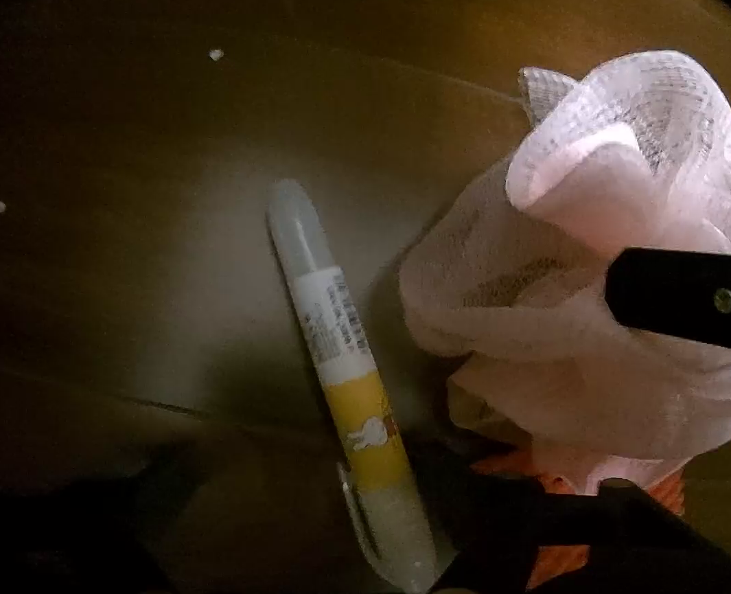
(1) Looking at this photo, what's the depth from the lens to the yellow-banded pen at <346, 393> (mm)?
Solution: 155
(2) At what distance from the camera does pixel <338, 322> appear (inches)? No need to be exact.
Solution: 6
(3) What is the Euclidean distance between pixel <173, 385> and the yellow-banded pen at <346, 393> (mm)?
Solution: 60
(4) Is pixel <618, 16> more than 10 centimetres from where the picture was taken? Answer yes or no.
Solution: yes
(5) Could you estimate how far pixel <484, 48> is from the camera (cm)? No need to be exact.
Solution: 20
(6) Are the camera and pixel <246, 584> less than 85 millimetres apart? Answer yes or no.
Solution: no
